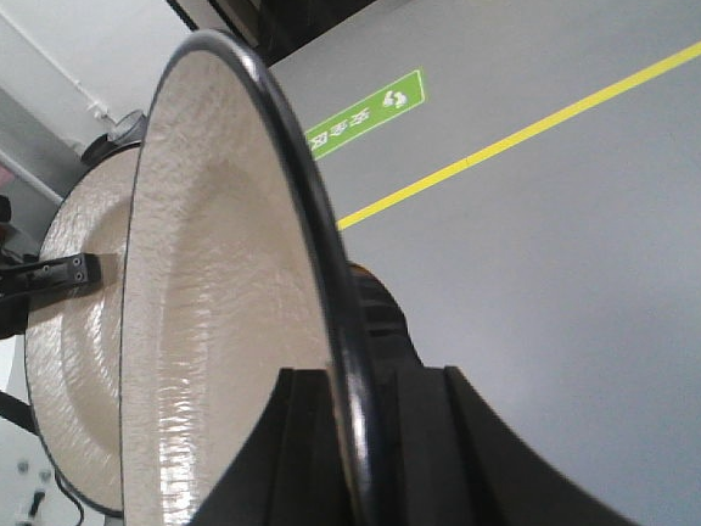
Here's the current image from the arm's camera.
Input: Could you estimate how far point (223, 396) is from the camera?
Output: 0.7 feet.
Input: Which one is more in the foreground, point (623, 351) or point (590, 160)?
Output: Point (623, 351).
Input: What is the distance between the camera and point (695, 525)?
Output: 3.3 feet.
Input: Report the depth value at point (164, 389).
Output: 0.8 feet.
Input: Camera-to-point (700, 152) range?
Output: 4.6 feet.
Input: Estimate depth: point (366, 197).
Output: 6.6 feet.
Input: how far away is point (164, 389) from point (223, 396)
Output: 0.1 feet.
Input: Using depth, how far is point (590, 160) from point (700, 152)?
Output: 0.8 feet.
